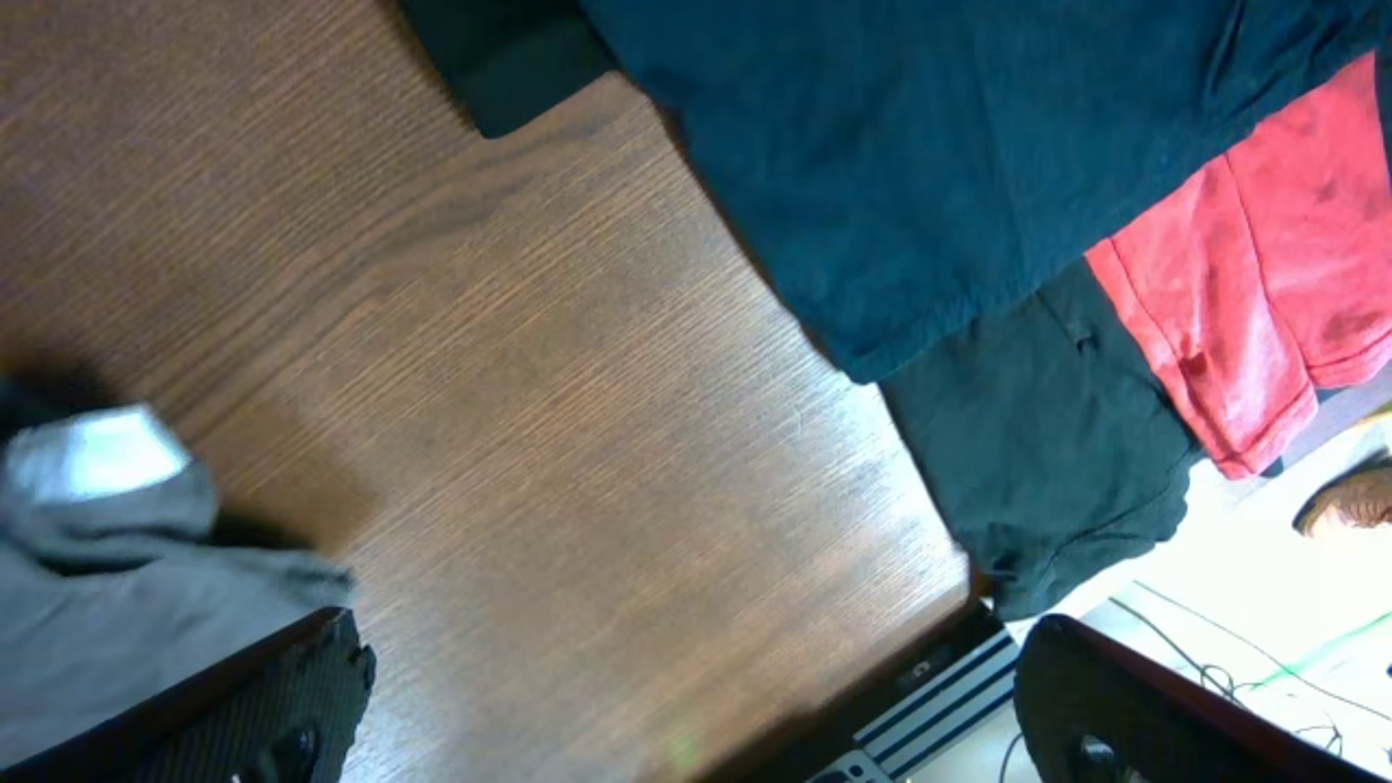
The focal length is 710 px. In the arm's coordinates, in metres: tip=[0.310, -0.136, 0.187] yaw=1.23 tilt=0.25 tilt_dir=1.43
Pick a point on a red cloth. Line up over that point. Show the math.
Red cloth: pixel (1245, 272)
Going straight down, the gripper lands at: (569, 295)
Gap right in the picture ≈ 0.299 m
Gap up in the picture ≈ 0.000 m
Picture right, in the arm's axes = (cos(yaw), sin(yaw)) = (cos(1.23), sin(1.23)) = (0.334, 0.942)
Picture up, in the arm's axes = (-sin(yaw), cos(yaw)) = (-0.942, 0.334)
Move = gap right × picture right + gap up × picture up = 0.299 × (0.334, 0.942) + 0.000 × (-0.942, 0.334) = (0.100, 0.282) m
New position = tip + move = (0.310, -0.136) + (0.100, 0.282) = (0.410, 0.146) m
Length of the move = √(0.100² + 0.282²) = 0.299 m
Already lined up (within 0.02 m)? 0.299 ≥ 0.02, so no
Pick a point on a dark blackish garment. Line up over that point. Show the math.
Dark blackish garment: pixel (1055, 453)
Going straight down, the gripper lands at: (569, 295)
Gap right in the picture ≈ 0.228 m
Gap up in the picture ≈ -0.088 m
Picture right, in the arm's axes = (cos(yaw), sin(yaw)) = (cos(1.23), sin(1.23)) = (0.334, 0.942)
Picture up, in the arm's axes = (-sin(yaw), cos(yaw)) = (-0.942, 0.334)
Move = gap right × picture right + gap up × picture up = 0.228 × (0.334, 0.942) + (-0.088) × (-0.942, 0.334) = (0.159, 0.185) m
New position = tip + move = (0.310, -0.136) + (0.159, 0.185) = (0.469, 0.049) m
Length of the move = √(0.159² + 0.185²) = 0.244 m
Already lined up (within 0.02 m)? 0.244 ≥ 0.02, so no
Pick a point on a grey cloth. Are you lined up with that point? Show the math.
Grey cloth: pixel (133, 605)
Going straight down, the gripper lands at: (569, 295)
Gap right in the picture ≈ -0.166 m
Gap up in the picture ≈ -0.100 m
Picture right, in the arm's axes = (cos(yaw), sin(yaw)) = (cos(1.23), sin(1.23)) = (0.334, 0.942)
Picture up, in the arm's axes = (-sin(yaw), cos(yaw)) = (-0.942, 0.334)
Move = gap right × picture right + gap up × picture up = -0.166 × (0.334, 0.942) + (-0.100) × (-0.942, 0.334) = (0.039, -0.190) m
New position = tip + move = (0.310, -0.136) + (0.039, -0.190) = (0.349, -0.326) m
Length of the move = √(0.039² + (-0.190)²) = 0.194 m
Lined up (within 0.02 m)? 0.194 ≥ 0.02, so no
